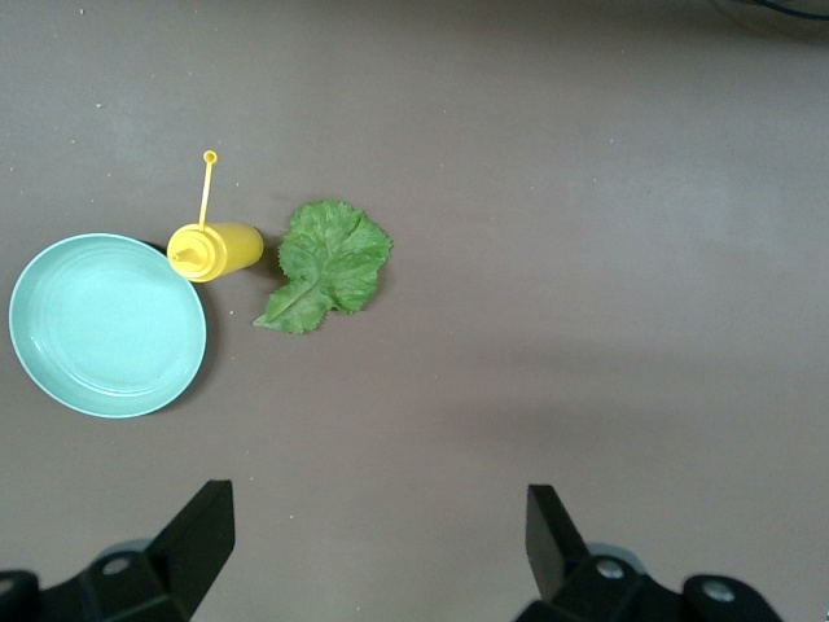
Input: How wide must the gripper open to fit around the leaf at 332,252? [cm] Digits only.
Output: 10.7
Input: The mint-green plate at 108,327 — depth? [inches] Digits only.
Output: 21.2
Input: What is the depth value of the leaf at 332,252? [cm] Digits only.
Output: 53.8
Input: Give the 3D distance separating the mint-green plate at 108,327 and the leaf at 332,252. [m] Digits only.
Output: 0.257
